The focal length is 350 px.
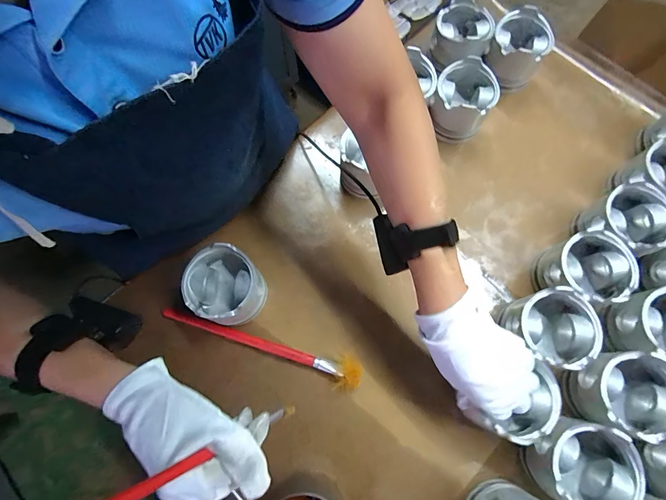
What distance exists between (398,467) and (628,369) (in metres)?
0.318

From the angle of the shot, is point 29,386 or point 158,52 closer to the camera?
point 158,52

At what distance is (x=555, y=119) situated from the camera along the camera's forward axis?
60.9 centimetres

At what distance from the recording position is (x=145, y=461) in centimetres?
27.1

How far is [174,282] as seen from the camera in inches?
20.32

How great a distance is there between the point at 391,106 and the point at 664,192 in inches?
16.70

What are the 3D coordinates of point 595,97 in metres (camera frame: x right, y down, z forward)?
(0.454, -0.264, 0.606)

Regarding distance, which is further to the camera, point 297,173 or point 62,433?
point 62,433

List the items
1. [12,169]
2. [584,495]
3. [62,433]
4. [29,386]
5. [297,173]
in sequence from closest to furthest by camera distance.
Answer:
[12,169] → [29,386] → [584,495] → [297,173] → [62,433]

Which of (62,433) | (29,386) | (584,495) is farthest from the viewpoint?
(62,433)

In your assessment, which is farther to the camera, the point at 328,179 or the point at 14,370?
the point at 328,179

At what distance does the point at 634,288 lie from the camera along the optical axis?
0.438 metres

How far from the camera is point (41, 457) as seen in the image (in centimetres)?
126.5

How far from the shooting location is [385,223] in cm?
40.0

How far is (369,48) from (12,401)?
180.4 cm

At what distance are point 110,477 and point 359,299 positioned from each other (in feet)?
4.922

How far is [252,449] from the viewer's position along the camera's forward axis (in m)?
0.274

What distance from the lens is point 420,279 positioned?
1.159ft

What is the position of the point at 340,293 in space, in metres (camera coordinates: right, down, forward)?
(0.010, 0.064, 0.514)

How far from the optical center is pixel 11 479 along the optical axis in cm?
113.8

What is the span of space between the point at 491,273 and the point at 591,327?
136 millimetres

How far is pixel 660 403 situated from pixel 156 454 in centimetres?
52.9

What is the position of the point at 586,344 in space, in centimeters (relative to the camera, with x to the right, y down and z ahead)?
(30.4, 11.3, 42.0)
